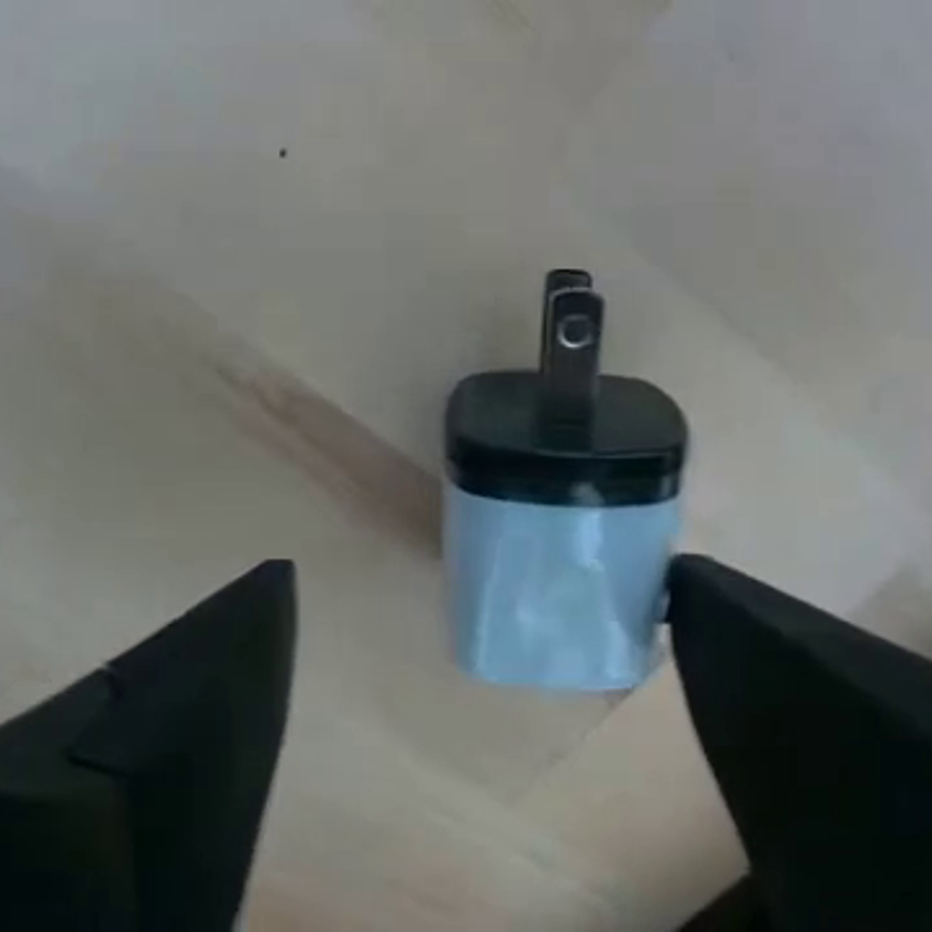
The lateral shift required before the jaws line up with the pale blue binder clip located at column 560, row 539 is 6 millimeters right.
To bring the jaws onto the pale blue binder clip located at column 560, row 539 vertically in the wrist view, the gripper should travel 11 millimeters up.
